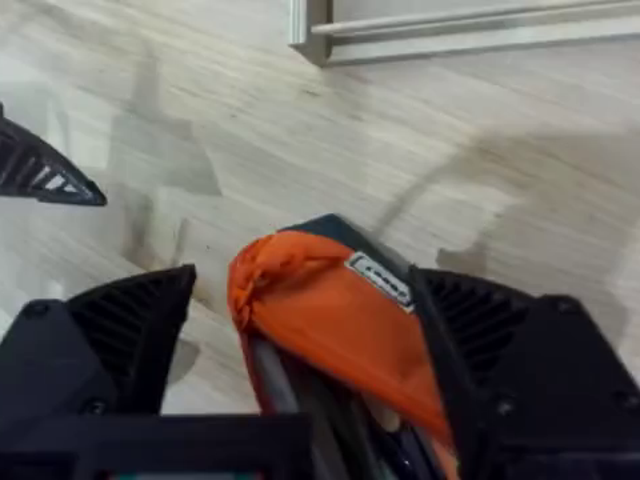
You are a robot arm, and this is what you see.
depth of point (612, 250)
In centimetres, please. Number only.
23.2
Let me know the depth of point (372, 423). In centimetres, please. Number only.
23.9
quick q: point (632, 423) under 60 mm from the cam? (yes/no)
no
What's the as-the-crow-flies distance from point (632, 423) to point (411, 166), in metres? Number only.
0.174
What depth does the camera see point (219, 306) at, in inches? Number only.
12.0
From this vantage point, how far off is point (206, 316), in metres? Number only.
0.309
